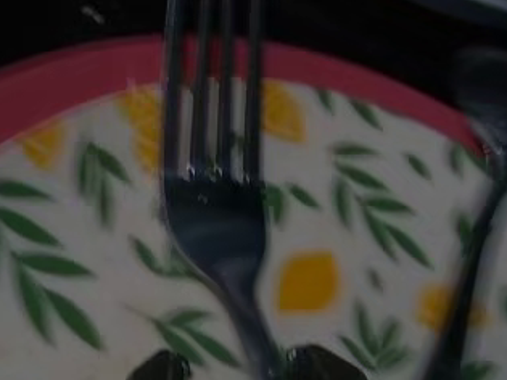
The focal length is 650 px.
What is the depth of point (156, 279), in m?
0.121
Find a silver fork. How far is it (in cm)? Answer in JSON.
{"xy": [214, 214], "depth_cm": 12.8}
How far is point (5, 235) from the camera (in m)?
0.113
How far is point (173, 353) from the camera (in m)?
0.114
